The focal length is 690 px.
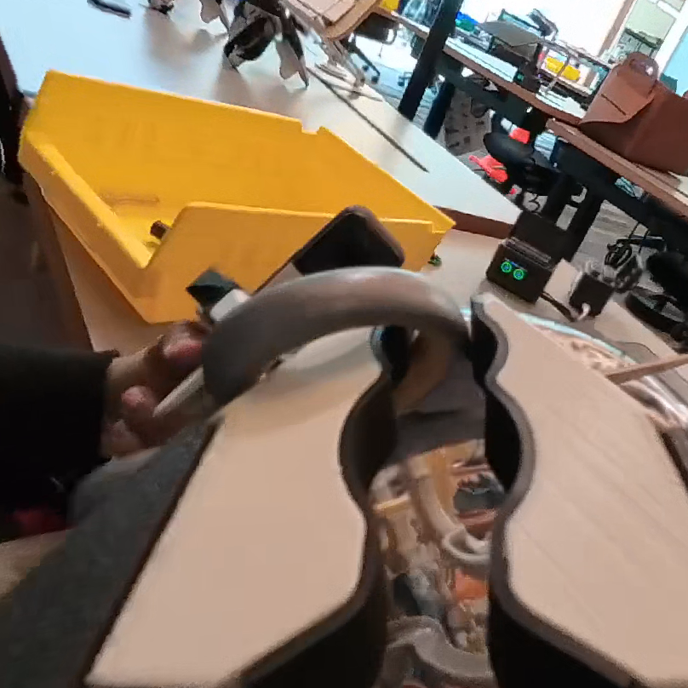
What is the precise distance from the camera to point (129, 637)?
7.1 centimetres

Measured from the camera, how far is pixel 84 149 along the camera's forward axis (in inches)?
24.41

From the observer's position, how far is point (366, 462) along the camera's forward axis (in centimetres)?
9.8

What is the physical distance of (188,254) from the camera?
48.7 centimetres
